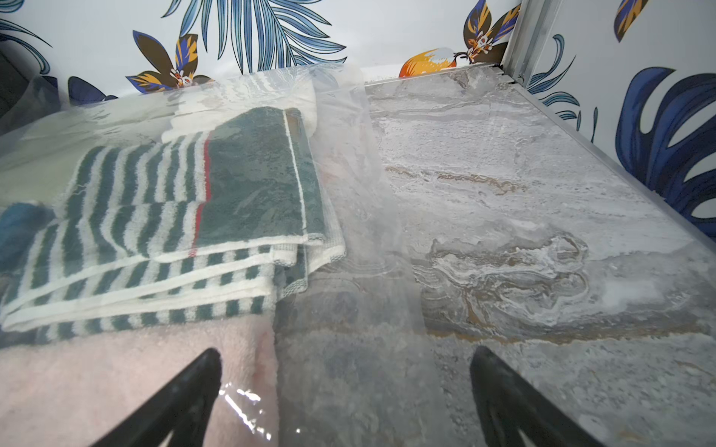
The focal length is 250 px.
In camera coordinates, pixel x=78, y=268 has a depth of 0.151 m.
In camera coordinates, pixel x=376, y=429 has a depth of 0.131 m.
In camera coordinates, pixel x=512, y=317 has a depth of 0.162 m.
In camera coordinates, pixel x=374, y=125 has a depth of 0.307 m.
